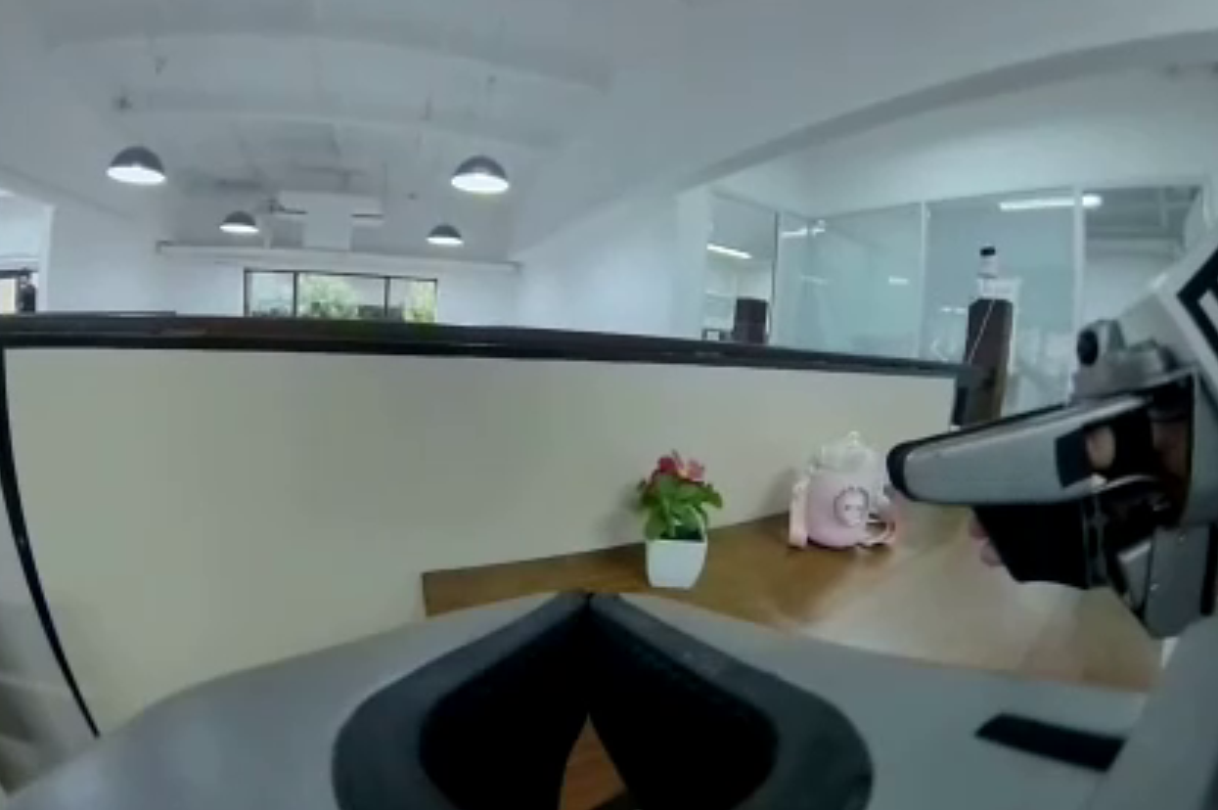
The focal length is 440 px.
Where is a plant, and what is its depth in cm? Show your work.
Pixel: (673, 500)
Edges: (638, 495), (717, 495)
Size in the image = 717 − 638 = 79 px
Physical size ≈ 9.4 cm
Depth = focal length × physical size / size in the image = 440 × 9.4 / 79 = 52.4 cm
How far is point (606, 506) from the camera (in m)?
0.568
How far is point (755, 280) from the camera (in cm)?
404.7
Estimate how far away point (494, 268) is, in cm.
543.5
